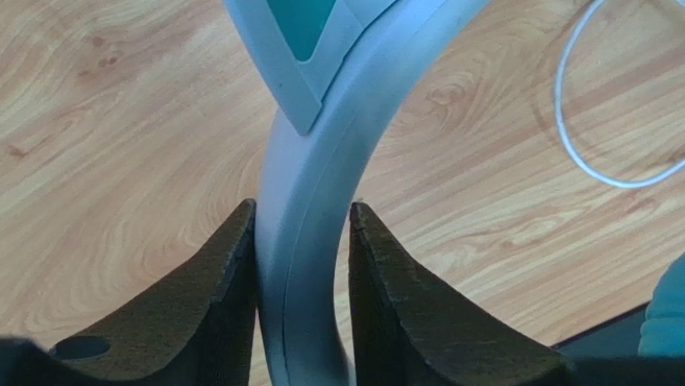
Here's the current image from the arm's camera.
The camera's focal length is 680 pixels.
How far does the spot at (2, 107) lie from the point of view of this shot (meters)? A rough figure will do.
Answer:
0.33 meters
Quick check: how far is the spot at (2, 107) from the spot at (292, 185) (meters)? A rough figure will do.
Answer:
0.28 meters
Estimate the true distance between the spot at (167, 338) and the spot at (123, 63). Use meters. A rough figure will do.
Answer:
0.27 meters
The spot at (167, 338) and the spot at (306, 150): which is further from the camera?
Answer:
the spot at (306, 150)
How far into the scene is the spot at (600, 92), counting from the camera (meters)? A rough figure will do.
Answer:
0.33 meters
